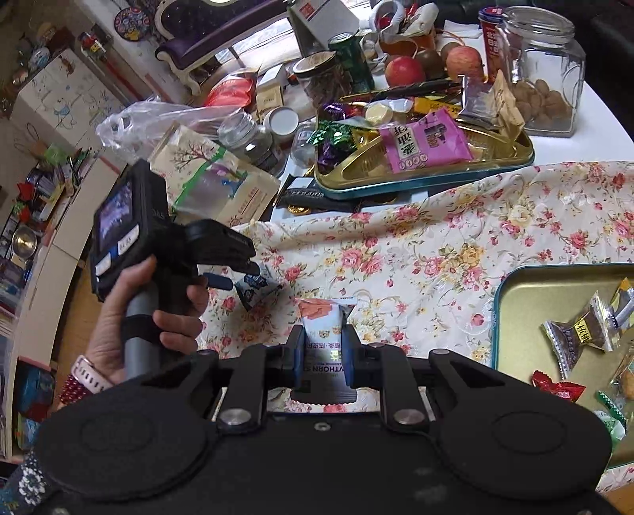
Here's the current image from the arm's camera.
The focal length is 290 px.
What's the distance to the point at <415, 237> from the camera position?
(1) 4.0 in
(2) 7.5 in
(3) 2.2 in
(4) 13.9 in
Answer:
(4)
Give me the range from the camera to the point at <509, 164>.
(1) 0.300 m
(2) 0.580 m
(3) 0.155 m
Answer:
(1)
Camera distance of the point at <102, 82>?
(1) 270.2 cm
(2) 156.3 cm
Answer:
(2)
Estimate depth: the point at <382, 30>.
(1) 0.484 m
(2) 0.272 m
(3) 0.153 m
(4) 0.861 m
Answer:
(1)
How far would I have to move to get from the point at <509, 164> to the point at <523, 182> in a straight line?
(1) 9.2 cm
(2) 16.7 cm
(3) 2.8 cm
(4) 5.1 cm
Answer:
(3)
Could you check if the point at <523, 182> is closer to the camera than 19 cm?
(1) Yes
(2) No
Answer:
(2)
